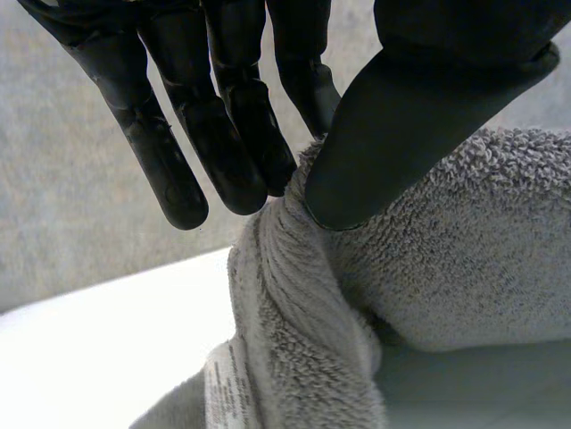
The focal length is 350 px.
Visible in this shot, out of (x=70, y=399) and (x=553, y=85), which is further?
(x=553, y=85)

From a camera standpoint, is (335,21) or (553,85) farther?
(553,85)

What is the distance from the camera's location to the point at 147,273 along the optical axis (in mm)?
647

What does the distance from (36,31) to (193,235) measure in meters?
0.407

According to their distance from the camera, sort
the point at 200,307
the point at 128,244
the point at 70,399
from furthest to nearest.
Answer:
the point at 128,244, the point at 200,307, the point at 70,399

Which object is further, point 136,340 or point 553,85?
point 553,85

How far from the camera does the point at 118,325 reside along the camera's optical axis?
0.488 metres

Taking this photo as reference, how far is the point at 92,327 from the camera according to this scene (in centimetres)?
49.2

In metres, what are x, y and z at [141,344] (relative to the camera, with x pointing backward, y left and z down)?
(-0.439, 0.183, 0.160)

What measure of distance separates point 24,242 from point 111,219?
141 mm

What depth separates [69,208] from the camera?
60.0 centimetres

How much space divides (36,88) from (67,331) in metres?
0.378

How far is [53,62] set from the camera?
0.549 metres

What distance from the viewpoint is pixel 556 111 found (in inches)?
38.44

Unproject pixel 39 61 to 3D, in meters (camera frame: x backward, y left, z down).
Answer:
(-0.543, 0.386, -0.244)

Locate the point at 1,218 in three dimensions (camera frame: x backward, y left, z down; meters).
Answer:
(-0.569, 0.467, 0.002)

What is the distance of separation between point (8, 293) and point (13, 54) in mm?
387

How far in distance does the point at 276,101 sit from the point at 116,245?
16.00 inches

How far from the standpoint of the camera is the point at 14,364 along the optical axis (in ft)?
1.433

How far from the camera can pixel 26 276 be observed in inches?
23.52

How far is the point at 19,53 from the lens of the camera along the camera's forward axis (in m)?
0.531

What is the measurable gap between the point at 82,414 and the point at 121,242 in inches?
13.87

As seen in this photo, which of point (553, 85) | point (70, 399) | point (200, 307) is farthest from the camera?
point (553, 85)
